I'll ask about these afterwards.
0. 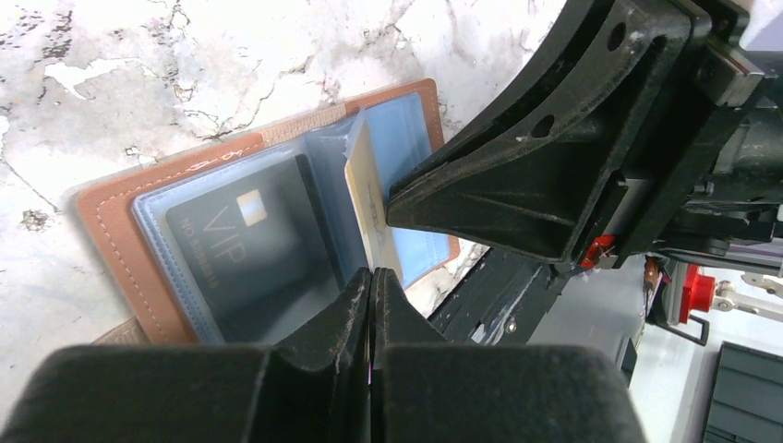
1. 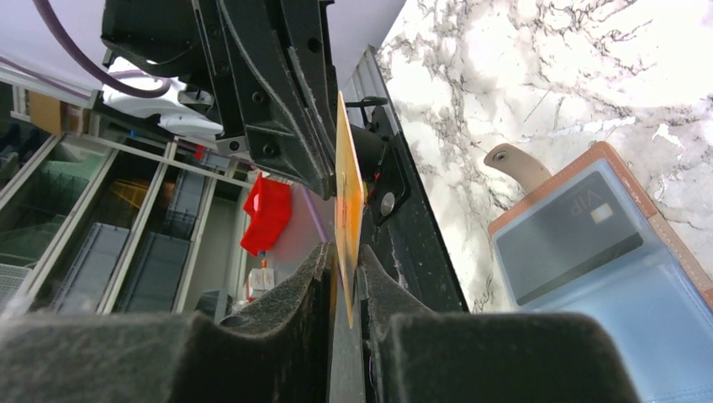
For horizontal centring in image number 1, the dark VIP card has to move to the left.
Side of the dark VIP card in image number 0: left.
